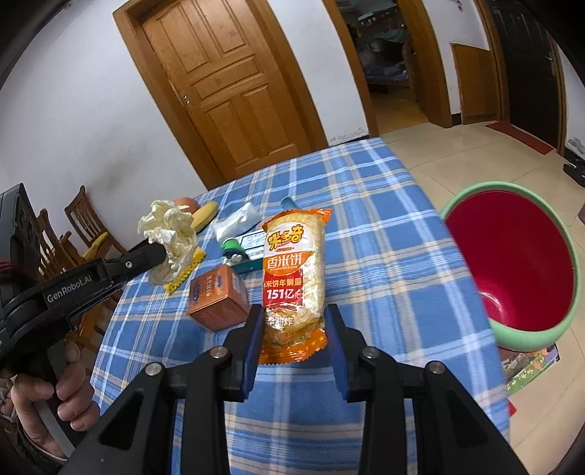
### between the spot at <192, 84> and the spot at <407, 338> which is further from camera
spot at <192, 84>

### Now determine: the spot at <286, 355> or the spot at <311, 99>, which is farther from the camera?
spot at <311, 99>

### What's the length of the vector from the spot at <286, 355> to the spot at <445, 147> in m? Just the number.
1.89

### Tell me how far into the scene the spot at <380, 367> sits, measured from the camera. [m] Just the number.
0.07

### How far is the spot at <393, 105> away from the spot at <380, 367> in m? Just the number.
3.39

